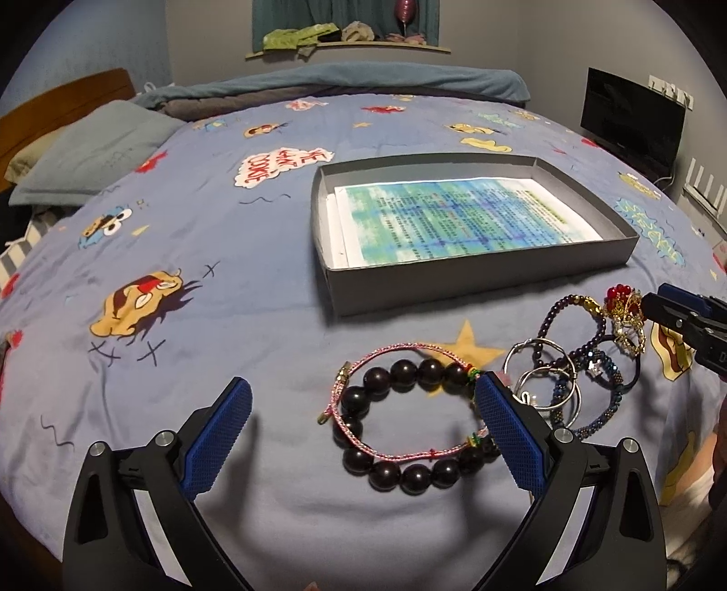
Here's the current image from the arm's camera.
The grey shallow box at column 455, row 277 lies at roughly 16.2 centimetres from the camera.
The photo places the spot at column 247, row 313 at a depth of 17.8 centimetres.
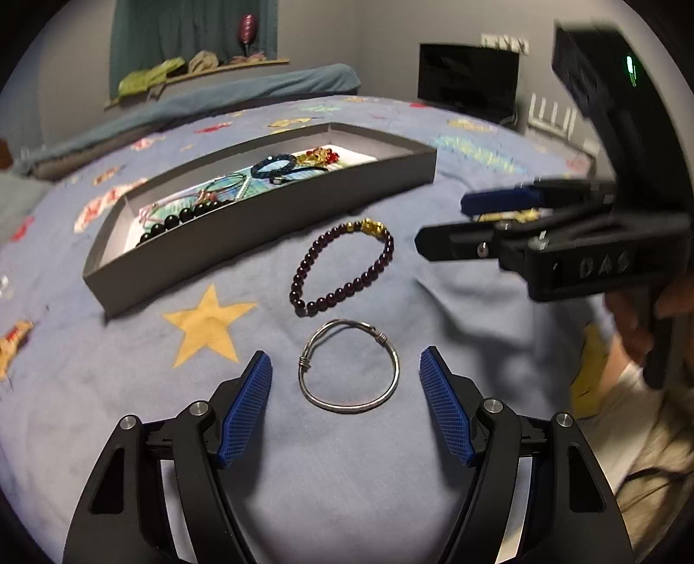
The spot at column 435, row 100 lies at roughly 136.2 centimetres from the camera.
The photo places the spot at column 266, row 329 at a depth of 13.2 centimetres.
